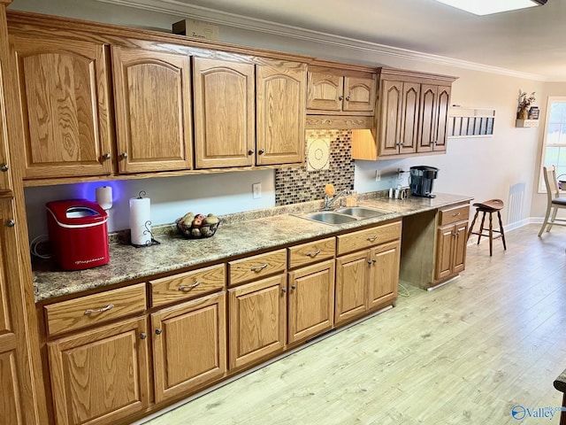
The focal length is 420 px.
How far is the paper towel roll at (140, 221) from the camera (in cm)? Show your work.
Edges: (139, 197), (141, 245)
Actual size: about 28.6 cm
Apparent size = sqrt((141 - 139)^2 + (245 - 197)^2) = 48 px
Distance from the camera = focal length * actual size / apparent size = 420 * 28.6 / 48 = 250.2 cm
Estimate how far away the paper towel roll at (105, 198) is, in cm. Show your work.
Edges: (105, 185), (105, 210)
Actual size: about 14.0 cm
Apparent size = 210 - 185 = 25 px
Distance from the camera = focal length * actual size / apparent size = 420 * 14.0 / 25 = 235.2 cm
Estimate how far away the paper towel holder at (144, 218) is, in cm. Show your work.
Edges: (140, 190), (152, 245)
Actual size: about 33.9 cm
Apparent size = sqrt((152 - 140)^2 + (245 - 190)^2) = 56 px
Distance from the camera = focal length * actual size / apparent size = 420 * 33.9 / 56 = 254.2 cm
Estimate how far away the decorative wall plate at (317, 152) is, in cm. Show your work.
Edges: (318, 138), (318, 170)
Actual size: about 28.4 cm
Apparent size = 170 - 138 = 32 px
Distance from the camera = focal length * actual size / apparent size = 420 * 28.4 / 32 = 372.8 cm
